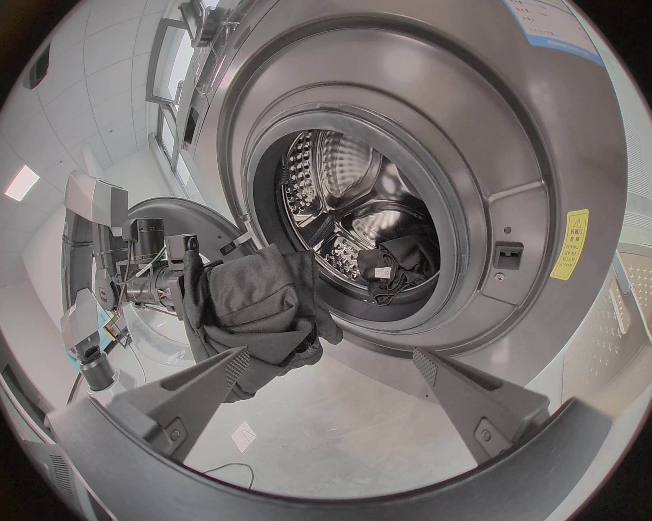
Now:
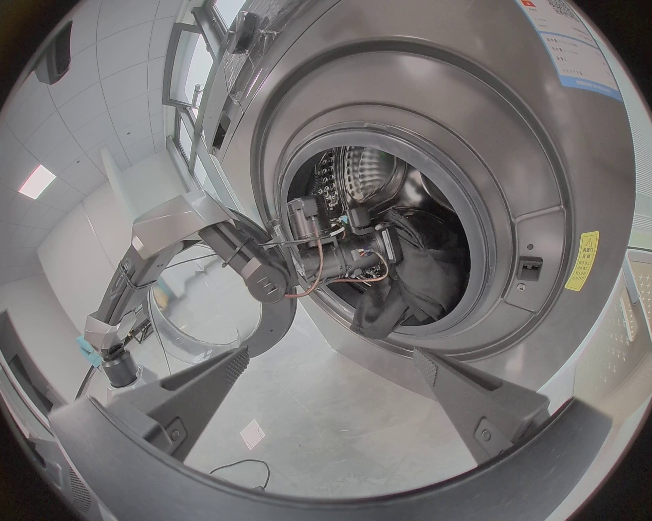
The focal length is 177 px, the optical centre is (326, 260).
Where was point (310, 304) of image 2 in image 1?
hidden
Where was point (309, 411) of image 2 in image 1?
[291, 411]
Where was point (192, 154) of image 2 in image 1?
[174, 152]
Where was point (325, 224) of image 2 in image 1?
moved
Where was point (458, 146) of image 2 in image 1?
[417, 119]
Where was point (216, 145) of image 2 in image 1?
[187, 139]
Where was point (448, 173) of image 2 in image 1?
[406, 150]
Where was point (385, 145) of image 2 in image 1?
[339, 124]
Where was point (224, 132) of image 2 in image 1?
[194, 126]
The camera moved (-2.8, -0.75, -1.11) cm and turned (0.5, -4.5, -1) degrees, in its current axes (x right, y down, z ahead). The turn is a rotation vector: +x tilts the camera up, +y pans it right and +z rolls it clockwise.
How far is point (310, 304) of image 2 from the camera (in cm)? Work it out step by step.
Match in image 1: hidden, so can't triangulate
Depth ≈ 47.9 cm
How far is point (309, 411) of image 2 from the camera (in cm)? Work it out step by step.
Match in image 1: (291, 411)
Lens distortion: too large to triangulate
Depth ≈ 46.5 cm
